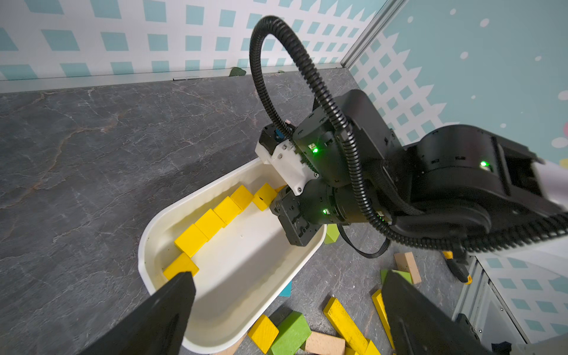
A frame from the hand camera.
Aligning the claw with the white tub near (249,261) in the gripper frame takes 5.8 cm left and 17.0 cm down.
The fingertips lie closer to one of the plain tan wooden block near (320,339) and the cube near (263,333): the cube.
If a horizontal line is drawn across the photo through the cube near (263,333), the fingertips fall above it.
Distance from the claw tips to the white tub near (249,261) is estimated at 23.8 cm.
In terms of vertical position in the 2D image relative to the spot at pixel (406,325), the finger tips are further up.
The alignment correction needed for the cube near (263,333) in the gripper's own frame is 3.1 cm left and 20.9 cm down.
